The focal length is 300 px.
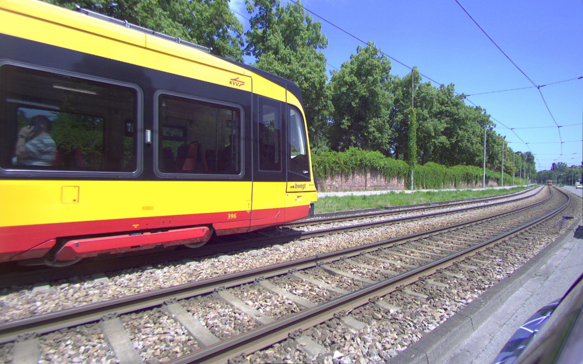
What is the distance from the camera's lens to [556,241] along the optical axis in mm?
6943

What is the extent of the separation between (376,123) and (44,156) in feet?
102

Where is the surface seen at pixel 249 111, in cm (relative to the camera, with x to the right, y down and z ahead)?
(-69, -118, 552)

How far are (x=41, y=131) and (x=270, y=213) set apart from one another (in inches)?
143

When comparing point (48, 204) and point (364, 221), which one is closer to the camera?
point (48, 204)

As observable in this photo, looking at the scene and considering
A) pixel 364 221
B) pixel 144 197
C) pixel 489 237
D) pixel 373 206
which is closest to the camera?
pixel 144 197

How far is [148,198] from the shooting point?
14.5 feet

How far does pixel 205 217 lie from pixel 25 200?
227 cm

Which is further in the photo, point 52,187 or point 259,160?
point 259,160

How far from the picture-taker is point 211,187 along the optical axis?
502cm

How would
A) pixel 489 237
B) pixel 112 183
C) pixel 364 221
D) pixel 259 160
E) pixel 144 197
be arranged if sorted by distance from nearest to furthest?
pixel 112 183 → pixel 144 197 → pixel 259 160 → pixel 489 237 → pixel 364 221

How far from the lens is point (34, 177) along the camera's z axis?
11.6 feet

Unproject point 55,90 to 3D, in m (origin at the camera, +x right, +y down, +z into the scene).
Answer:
(-4.06, -1.48, 5.26)

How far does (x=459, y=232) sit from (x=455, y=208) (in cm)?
838

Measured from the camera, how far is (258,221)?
5.65m

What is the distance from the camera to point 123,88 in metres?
4.27

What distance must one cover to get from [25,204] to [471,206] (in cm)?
1974

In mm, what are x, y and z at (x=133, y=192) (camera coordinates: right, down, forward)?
(-2186, 185, 4272)

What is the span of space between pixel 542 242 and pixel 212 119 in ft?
27.4

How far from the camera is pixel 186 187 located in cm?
476

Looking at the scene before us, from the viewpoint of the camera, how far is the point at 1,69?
3387 millimetres

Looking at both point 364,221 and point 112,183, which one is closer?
point 112,183

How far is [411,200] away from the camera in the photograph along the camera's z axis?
16619 mm
